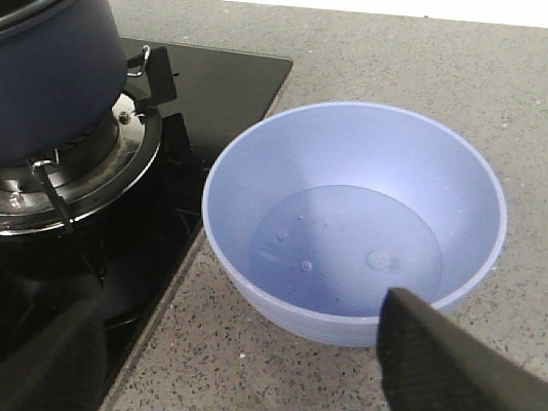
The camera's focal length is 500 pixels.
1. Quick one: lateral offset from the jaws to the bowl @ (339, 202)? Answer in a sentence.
Lining my fingers up with the bowl @ (339, 202) takes a sideways move of 6.4 centimetres to the right.
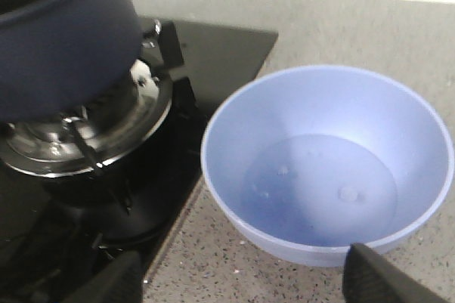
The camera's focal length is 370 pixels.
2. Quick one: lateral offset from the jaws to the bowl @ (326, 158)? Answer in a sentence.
Lining my fingers up with the bowl @ (326, 158) takes a sideways move of 6.7 centimetres to the right.
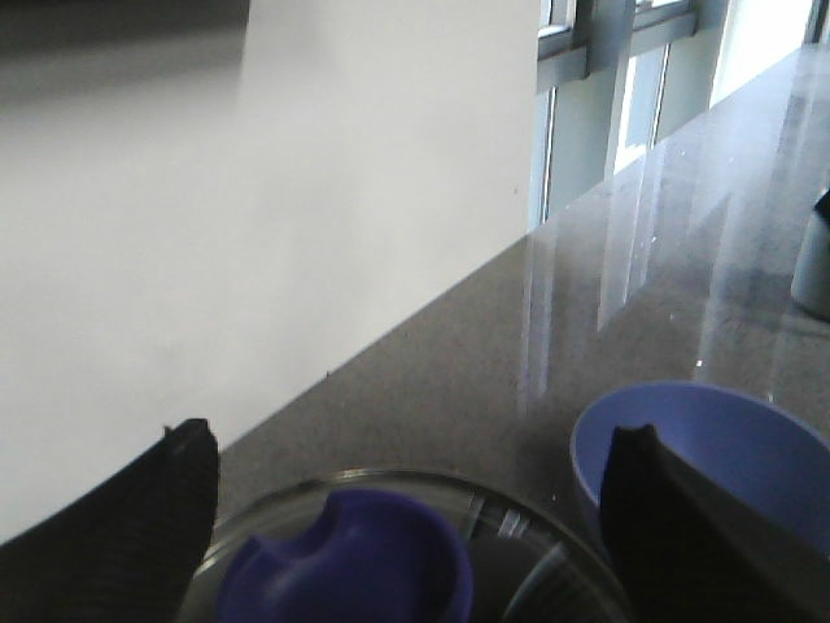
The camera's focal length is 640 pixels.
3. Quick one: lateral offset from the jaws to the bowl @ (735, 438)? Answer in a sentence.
Lining my fingers up with the bowl @ (735, 438) takes a sideways move of 20.8 centimetres to the right.
